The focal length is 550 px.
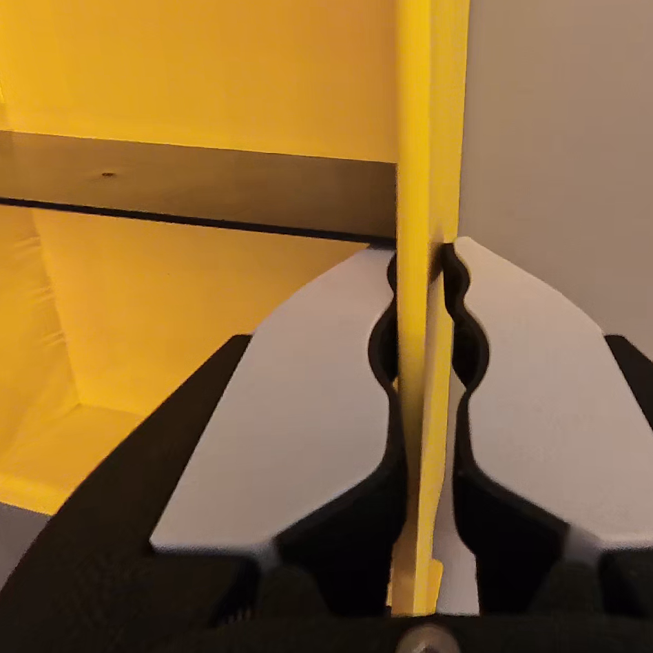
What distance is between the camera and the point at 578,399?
0.079m

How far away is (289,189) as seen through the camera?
0.517ft

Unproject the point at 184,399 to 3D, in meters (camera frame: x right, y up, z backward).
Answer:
(-0.020, -0.010, -0.091)

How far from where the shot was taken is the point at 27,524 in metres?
0.382

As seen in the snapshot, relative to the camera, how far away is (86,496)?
79 millimetres

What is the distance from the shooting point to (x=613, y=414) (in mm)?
75

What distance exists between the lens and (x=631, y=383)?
8.0cm

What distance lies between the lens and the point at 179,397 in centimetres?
9.1

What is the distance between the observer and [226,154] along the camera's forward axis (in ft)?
0.631

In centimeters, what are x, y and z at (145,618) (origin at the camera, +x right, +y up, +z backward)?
(-1.7, -2.9, -6.5)

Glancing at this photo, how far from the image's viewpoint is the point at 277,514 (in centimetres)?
7.2
